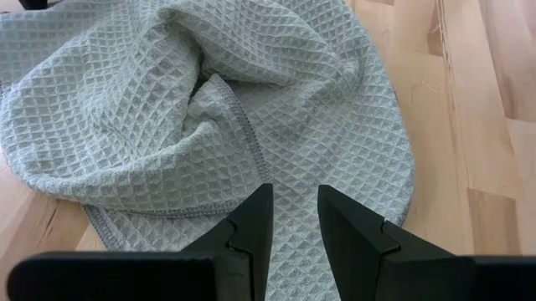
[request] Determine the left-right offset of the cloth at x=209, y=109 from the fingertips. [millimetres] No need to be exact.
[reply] 45 mm left
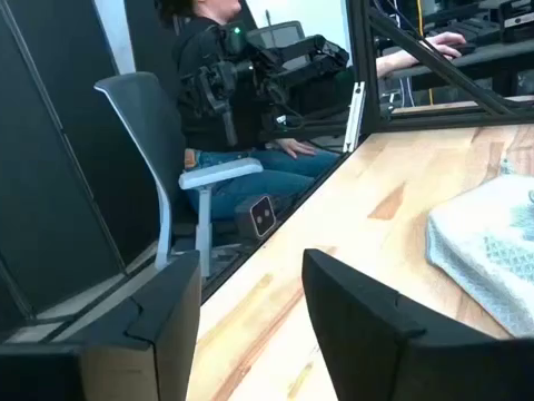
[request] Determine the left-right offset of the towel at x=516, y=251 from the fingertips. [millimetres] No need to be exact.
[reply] 235 mm right
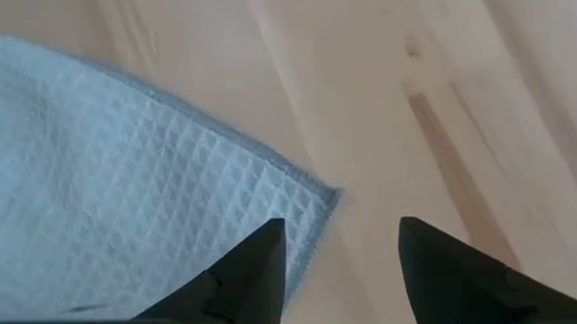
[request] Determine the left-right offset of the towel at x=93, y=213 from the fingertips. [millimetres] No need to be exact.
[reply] 99 mm left
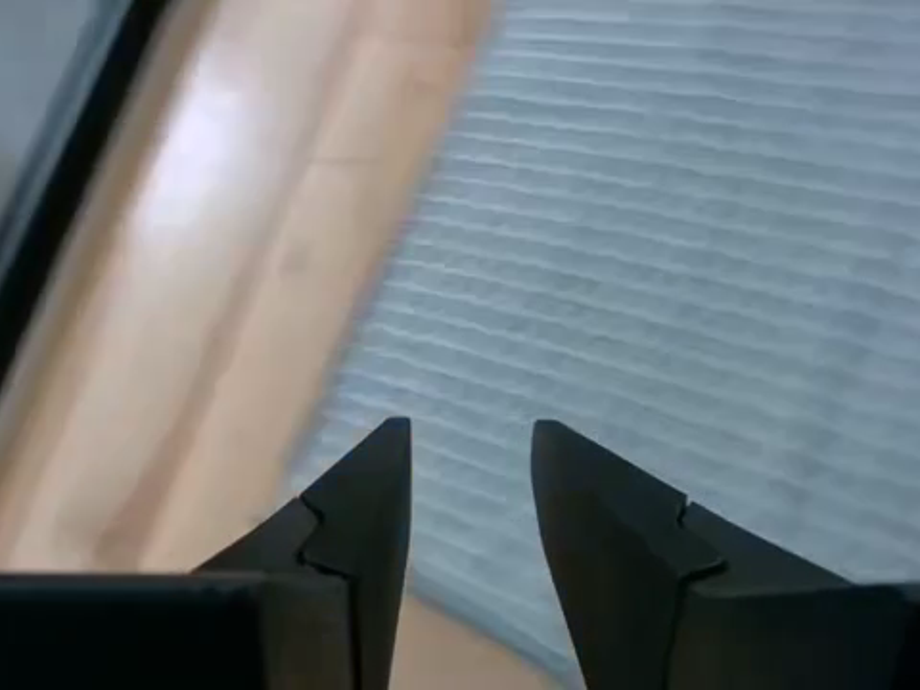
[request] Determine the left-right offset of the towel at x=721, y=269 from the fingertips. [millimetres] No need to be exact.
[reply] 72 mm right
